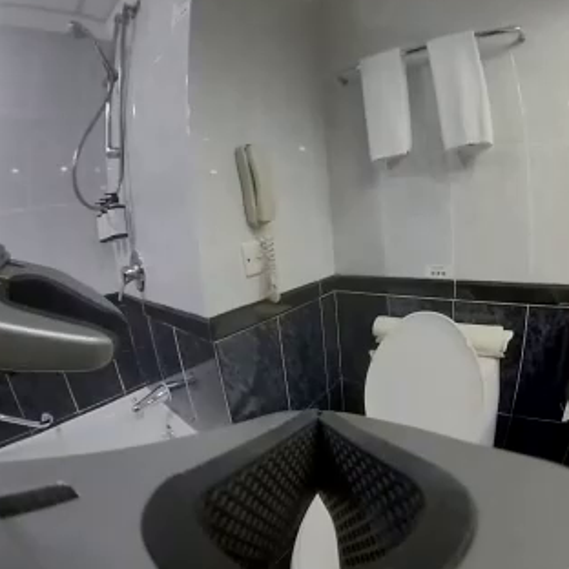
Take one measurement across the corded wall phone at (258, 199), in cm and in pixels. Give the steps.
Real size ~ 41.7 cm
Opposite edges: (249, 145), (276, 300)
Size in pixels = sqrt((276 - 249)**2 + (300 - 145)**2) = 157 px
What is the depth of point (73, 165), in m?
0.827
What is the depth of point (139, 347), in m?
1.061
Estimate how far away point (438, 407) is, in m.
0.685
